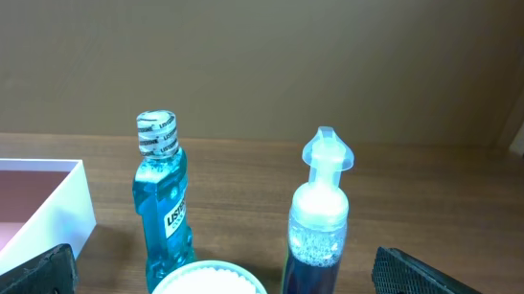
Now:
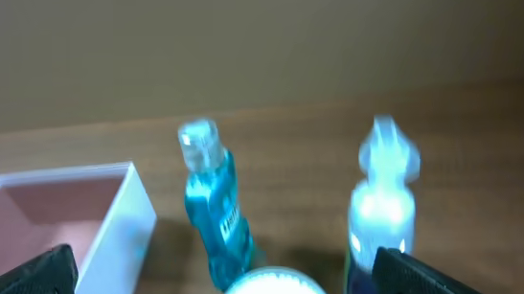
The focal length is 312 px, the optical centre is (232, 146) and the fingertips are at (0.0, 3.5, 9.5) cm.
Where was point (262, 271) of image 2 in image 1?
[201, 264]
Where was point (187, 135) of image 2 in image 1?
[145, 117]
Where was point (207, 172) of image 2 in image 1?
[159, 157]
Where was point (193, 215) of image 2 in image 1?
[140, 201]
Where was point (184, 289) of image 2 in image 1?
out of view
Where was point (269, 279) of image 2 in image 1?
[207, 271]
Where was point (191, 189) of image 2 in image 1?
[140, 171]
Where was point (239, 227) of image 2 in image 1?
[183, 226]
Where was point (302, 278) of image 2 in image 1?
[241, 272]
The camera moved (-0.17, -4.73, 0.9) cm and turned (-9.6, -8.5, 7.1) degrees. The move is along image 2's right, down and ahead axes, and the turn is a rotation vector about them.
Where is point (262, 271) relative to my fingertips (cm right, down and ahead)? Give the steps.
In image 1: (201, 264)
Lens distortion: small
Corrected for the turn = (201, 264) rotated by (9.6, 8.5, -7.1) degrees = (259, 207)
Shift in y = 207 − 271 = -64 px
Pixels from centre = 207 − 146 = 61 px
Depth = (focal length × move down − pixels from centre × move ahead) ÷ shift = (312 × (-4.73) − 61 × 0.9) ÷ (-64) = (-1475.76 − 54.9) ÷ (-64) = -1530.66 ÷ (-64) = 23.9 cm
Right of the camera = (x − centre x) × depth ÷ focal length = (262 − 232) × 23.9 ÷ 312 = 2.3 cm
Down from the camera = (y − centre y) × depth ÷ focal length = (271 − 146) × 23.9 ÷ 312 = 9.6 cm
From the fingertips = (right, down, depth) − fingertips = (2.3, 9.6, 23.9) − (0.0, 3.5, 9.5) = (2.3, 6.1, 14.4) cm
Would the fingertips close on that exact spot? no
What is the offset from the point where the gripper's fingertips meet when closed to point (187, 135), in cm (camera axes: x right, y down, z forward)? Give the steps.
In image 1: (145, 117)
Lens distortion: small
Corrected for the turn = (145, 117) rotated by (9.6, 8.5, -7.1) degrees = (185, 73)
Shift in y = 73 − 135 = -62 px
Pixels from centre = 73 − 146 = -73 px
Depth = (focal length × move down − pixels from centre × move ahead) ÷ shift = (312 × (-4.73) − (-73) × 0.9) ÷ (-62) = (-1475.76 − (-65.7)) ÷ (-62) = -1410.06 ÷ (-62) = 22.7 cm
Right of the camera = (x − centre x) × depth ÷ focal length = (187 − 232) × 22.7 ÷ 312 = -3.3 cm
Down from the camera = (y − centre y) × depth ÷ focal length = (135 − 146) × 22.7 ÷ 312 = -0.8 cm
From the fingertips = (right, down, depth) − fingertips = (-3.3, -0.8, 22.7) − (0.0, 3.5, 9.5) = (-3.3, -4.3, 13.2) cm
Would the fingertips close on that exact spot? no
